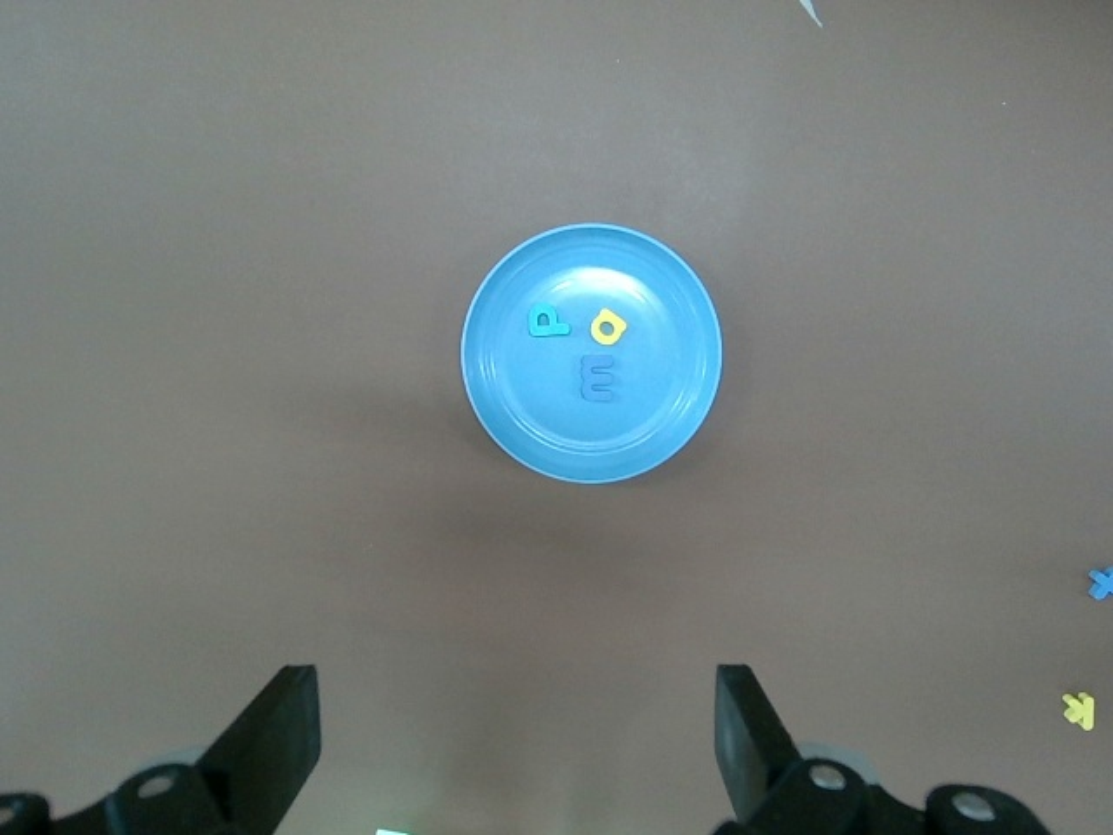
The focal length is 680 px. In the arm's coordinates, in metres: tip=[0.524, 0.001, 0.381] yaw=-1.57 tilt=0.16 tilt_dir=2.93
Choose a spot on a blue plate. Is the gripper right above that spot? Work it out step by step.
Blue plate: at (593, 343)
Where the gripper would land: (564, 386)
Offset right in the image ≈ 0.023 m
Offset up in the image ≈ 0.034 m
Image right, in the arm's axes = (cos(yaw), sin(yaw)) = (cos(-1.57), sin(-1.57)) = (0.001, -1.000)
Image up, in the arm's axes = (-sin(yaw), cos(yaw)) = (1.000, 0.001)
Move = offset right · image right + offset up · image up = 0.023 · (0.001, -1.000) + 0.034 · (1.000, 0.001) = (0.034, -0.023) m
Target = tip + move = (0.524, 0.001) + (0.034, -0.023) = (0.558, -0.022) m
Distance to move = √(0.034² + (-0.023)²) = 0.041 m
Lined up (within 0.02 m)? 0.041 ≥ 0.02, so no
